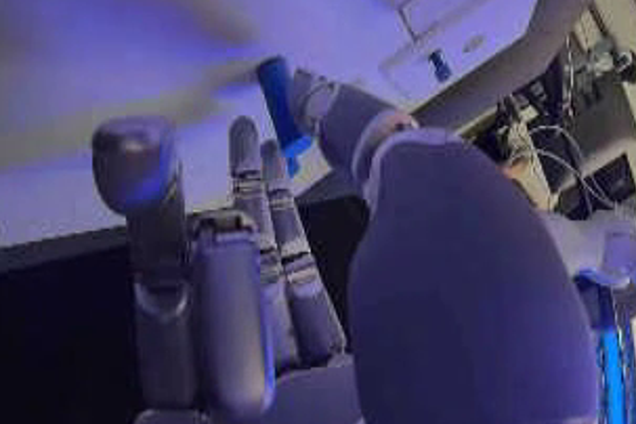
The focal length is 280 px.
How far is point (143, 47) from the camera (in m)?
0.087
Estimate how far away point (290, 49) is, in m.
0.143
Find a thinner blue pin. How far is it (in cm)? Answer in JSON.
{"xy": [276, 78], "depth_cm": 12.6}
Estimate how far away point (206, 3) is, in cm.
9.1
